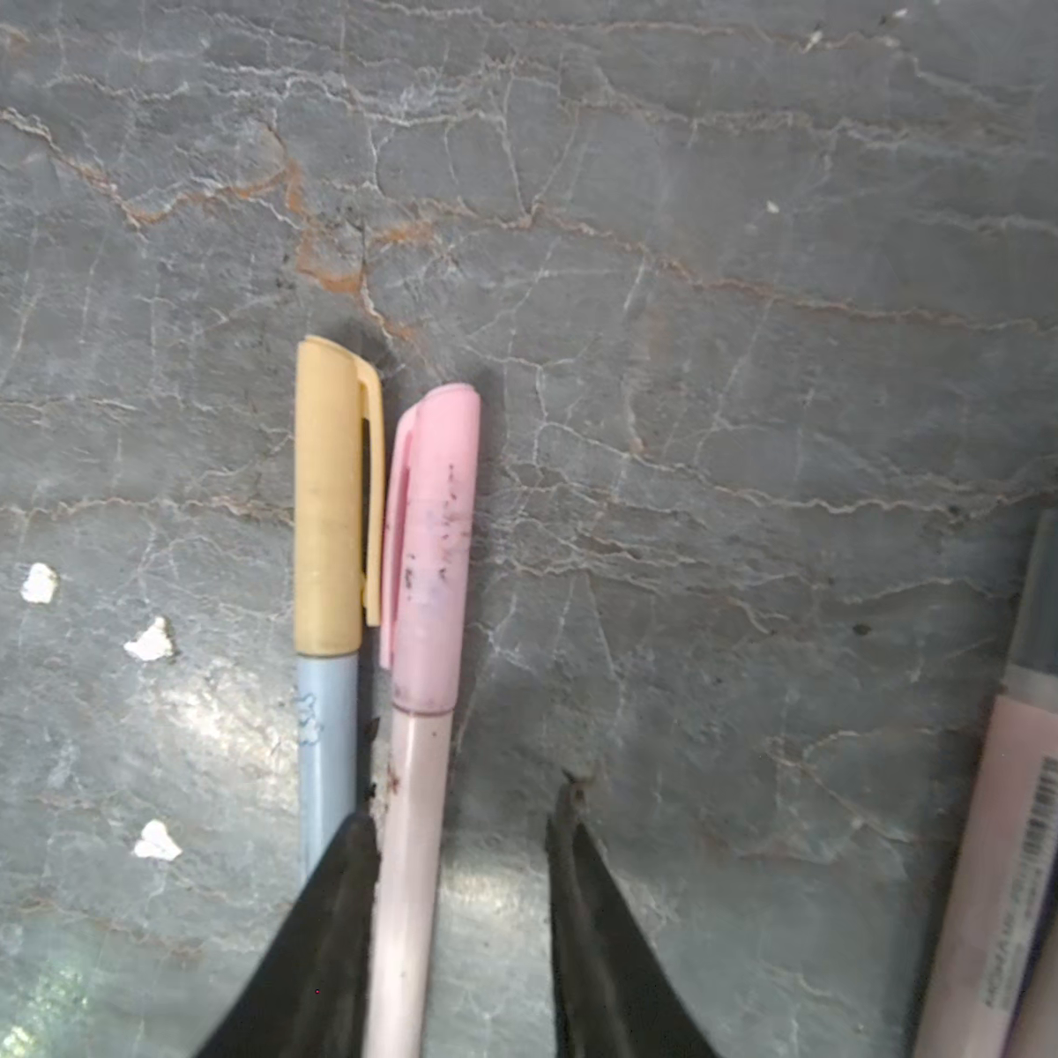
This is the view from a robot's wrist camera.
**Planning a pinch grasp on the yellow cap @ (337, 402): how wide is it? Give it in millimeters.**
17 millimetres

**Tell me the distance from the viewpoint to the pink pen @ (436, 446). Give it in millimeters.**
111 millimetres

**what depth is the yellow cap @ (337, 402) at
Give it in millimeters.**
115 millimetres

